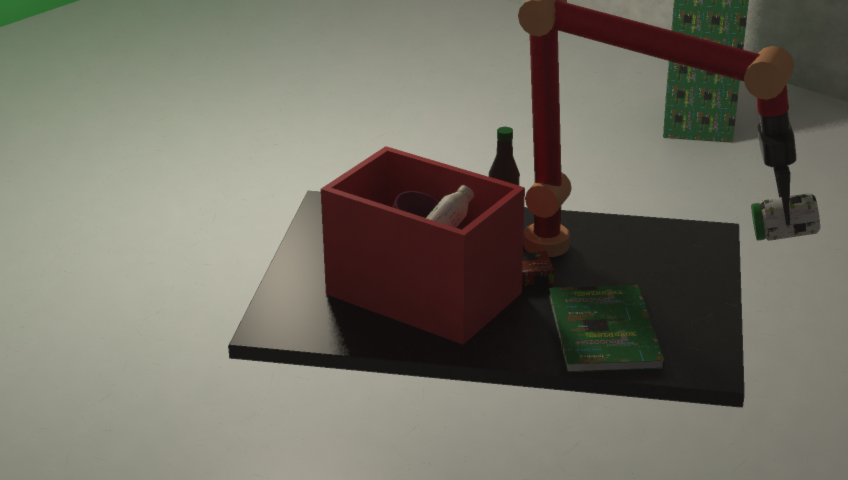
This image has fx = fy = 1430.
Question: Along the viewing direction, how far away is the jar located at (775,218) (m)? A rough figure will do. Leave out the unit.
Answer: 2.5

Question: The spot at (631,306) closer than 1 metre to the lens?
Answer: nope

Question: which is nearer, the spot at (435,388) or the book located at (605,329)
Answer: book located at (605,329)

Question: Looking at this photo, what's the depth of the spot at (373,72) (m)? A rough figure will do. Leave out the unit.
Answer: 5.1

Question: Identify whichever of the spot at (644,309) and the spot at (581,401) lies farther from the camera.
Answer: spot at (581,401)

